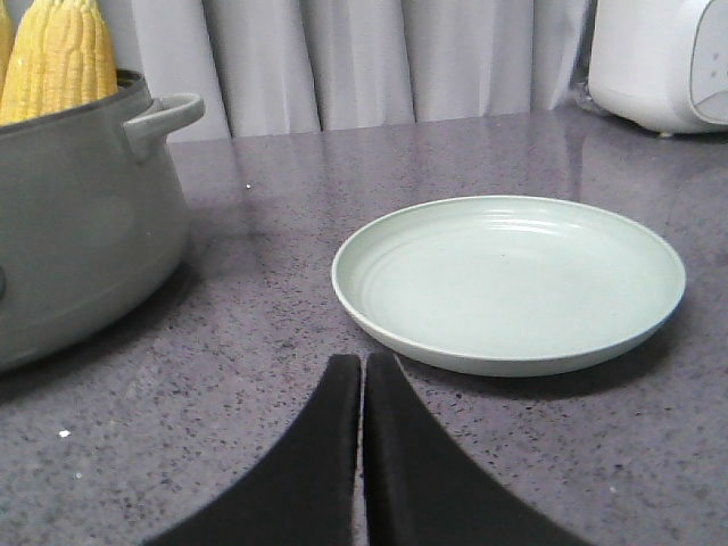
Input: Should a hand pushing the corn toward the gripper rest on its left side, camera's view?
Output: Yes
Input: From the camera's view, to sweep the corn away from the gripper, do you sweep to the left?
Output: Yes
